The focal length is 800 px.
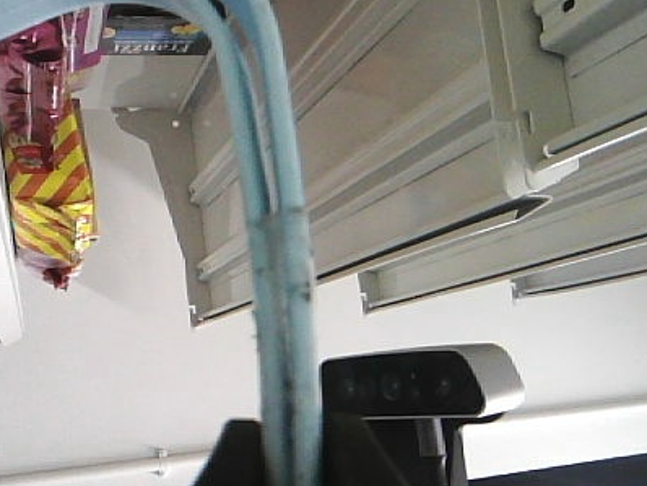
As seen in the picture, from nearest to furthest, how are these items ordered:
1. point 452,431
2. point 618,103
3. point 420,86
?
point 452,431 → point 618,103 → point 420,86

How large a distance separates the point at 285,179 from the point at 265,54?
0.016m

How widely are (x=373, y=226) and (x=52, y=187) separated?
0.815 feet

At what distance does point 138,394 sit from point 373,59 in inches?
36.87

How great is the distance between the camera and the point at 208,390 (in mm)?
1427

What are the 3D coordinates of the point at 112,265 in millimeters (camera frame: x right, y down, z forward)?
(-363, 40, 1375)

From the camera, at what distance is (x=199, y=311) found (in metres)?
1.256

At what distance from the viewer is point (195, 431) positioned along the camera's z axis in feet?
4.647

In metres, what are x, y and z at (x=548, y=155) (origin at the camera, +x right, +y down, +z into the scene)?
(0.115, -0.045, 0.415)

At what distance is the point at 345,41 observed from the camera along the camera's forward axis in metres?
0.627

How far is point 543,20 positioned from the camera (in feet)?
1.371

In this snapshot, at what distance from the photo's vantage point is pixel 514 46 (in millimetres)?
420

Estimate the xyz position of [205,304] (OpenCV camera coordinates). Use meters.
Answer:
(-0.186, 0.098, 1.257)

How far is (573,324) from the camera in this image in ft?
5.443

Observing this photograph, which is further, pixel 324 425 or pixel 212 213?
pixel 212 213

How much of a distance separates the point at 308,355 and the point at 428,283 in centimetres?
113.2

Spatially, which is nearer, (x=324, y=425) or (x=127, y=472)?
(x=324, y=425)

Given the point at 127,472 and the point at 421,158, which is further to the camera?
the point at 127,472

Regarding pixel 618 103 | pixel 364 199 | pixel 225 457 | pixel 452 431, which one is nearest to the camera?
pixel 225 457

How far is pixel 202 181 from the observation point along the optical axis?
121.0cm

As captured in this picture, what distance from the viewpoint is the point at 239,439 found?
4.01 inches

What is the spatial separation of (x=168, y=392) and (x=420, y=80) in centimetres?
99.3

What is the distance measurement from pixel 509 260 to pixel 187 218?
516mm
